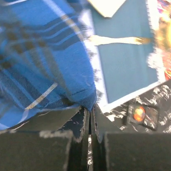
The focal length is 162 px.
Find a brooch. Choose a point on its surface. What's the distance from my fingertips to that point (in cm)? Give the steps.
Where the fingertips would meet: at (89, 103), depth ≈ 14.9 cm
Brooch: at (138, 114), depth ≈ 48.9 cm
Ahead = object depth - fingertip depth = 48.9 - 14.9 = 34.0 cm
Right of the fingertips ≈ 14.5 cm
Down from the fingertips ≈ 7.7 cm
Total distance = sqrt(ahead^2 + right^2 + down^2) = sqrt(34.0^2 + 14.5^2 + 7.7^2) = 37.8 cm
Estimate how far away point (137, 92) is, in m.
0.50
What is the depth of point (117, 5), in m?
0.41
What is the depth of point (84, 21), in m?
0.39
